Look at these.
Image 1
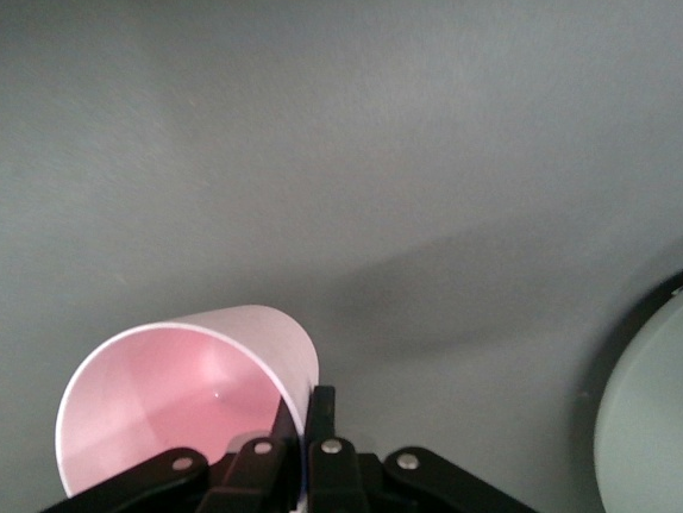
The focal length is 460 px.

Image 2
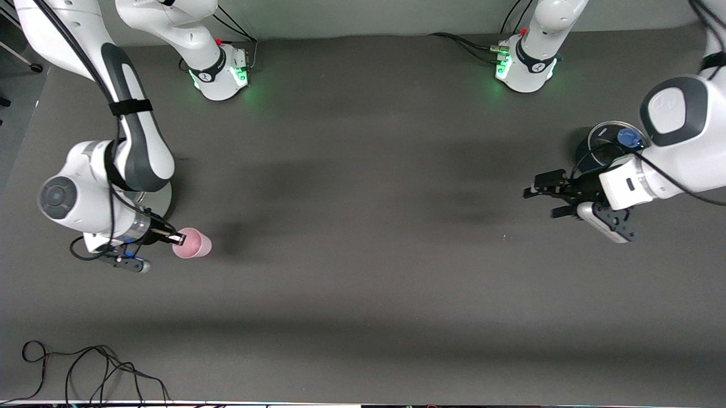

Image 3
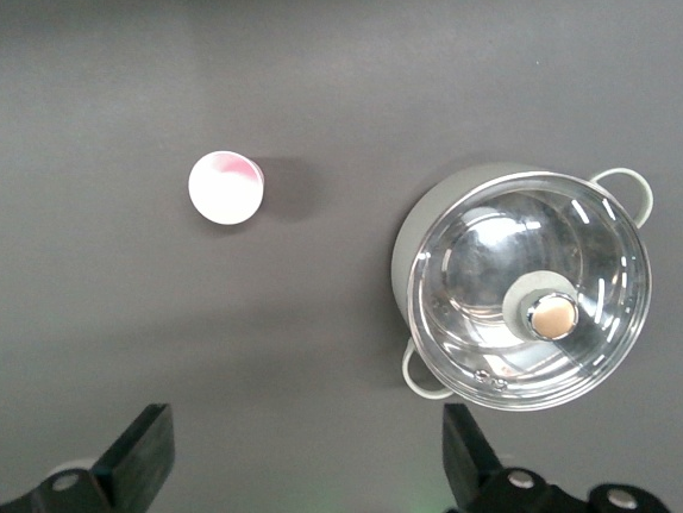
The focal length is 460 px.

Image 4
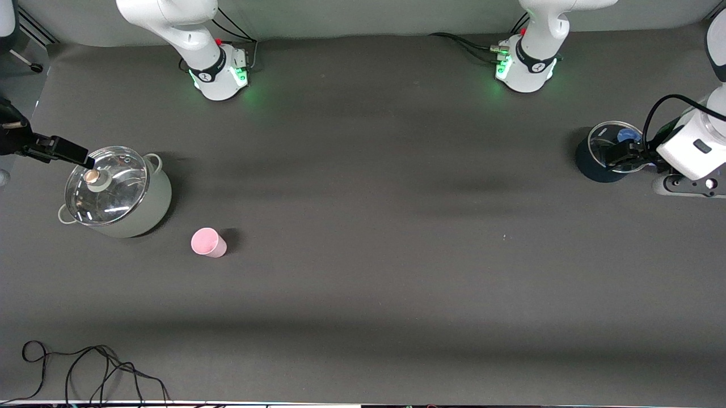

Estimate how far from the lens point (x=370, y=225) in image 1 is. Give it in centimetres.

27.9 cm.

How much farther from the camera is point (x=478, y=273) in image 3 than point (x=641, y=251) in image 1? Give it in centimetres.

24.1 cm.

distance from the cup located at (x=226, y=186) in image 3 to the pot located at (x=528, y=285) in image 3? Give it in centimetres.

33.4 cm.

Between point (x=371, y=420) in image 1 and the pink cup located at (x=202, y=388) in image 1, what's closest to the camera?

The pink cup located at (x=202, y=388) in image 1.

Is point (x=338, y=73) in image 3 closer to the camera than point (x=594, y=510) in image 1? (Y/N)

N.

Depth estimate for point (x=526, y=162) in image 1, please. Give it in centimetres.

27.2 cm.

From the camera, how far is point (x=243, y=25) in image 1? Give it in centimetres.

25.5 cm.

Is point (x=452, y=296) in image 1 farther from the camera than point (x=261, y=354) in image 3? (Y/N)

N.

